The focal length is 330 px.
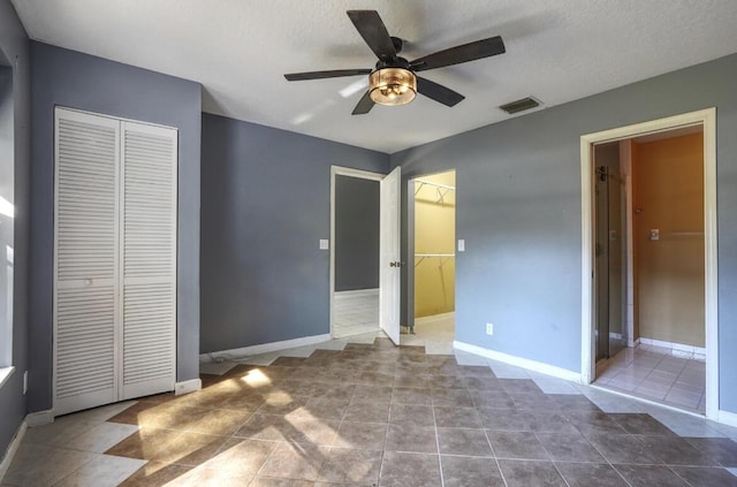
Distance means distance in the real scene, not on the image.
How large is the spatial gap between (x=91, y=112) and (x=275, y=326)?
2.45m

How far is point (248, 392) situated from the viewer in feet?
8.54

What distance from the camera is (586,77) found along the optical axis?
2.47m

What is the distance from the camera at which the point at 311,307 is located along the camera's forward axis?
3.89 meters

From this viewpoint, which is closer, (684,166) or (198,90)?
(198,90)

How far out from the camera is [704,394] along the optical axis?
2.56m

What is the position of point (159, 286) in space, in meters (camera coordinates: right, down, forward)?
(-1.59, 0.32, 2.50)

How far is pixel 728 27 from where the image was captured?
1877 mm

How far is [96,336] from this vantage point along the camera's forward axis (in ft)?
7.46

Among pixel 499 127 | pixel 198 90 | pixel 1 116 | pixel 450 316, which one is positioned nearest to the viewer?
pixel 1 116

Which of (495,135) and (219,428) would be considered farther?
(495,135)

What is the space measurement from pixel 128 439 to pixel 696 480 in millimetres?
3077

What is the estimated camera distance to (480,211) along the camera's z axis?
3547 mm

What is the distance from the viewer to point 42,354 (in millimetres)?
2100

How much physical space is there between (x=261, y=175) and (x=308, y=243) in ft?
3.01

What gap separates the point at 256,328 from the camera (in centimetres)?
350

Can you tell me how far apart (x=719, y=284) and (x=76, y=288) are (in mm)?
4313

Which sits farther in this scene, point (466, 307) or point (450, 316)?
point (450, 316)

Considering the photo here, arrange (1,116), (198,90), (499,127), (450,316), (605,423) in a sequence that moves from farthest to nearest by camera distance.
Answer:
(450,316), (499,127), (198,90), (605,423), (1,116)

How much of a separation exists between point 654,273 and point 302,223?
4254 millimetres

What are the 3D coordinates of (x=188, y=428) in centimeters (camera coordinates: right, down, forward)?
(-114, 117, 207)

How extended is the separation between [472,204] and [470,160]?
1.61 ft

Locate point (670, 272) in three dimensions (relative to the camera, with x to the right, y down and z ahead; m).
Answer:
(3.53, 0.34, 3.83)
